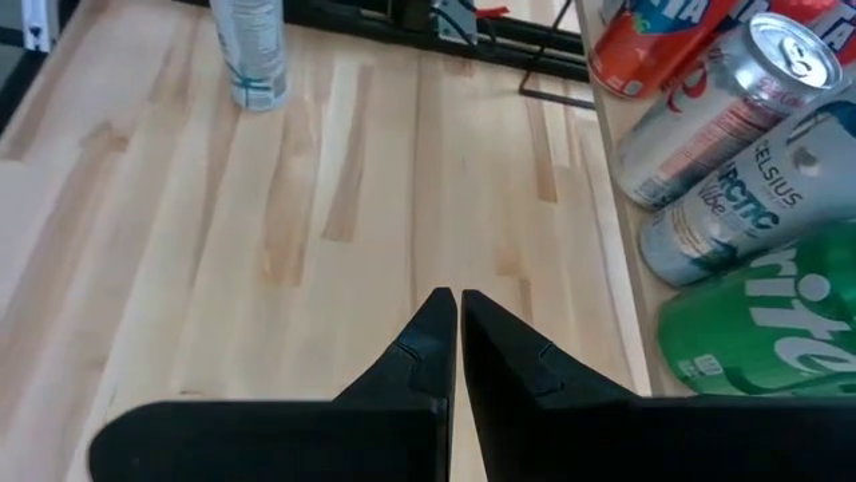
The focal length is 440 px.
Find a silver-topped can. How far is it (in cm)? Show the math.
Pixel: (250, 27)
Opposite edges: (225, 56), (284, 52)
Apparent size = sqrt((284 - 225)**2 + (56 - 52)**2) = 59 px
True size ~ 5.2 cm
Depth = focal length * true size / apparent size = 440 * 5.2 / 59 = 38.8 cm
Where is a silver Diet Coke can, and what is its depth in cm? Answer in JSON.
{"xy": [768, 67], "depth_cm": 21.8}
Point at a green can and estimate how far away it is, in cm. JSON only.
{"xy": [756, 335], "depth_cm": 20.1}
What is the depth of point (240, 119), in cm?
44.4
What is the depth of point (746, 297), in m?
0.206
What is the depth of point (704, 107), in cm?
24.3
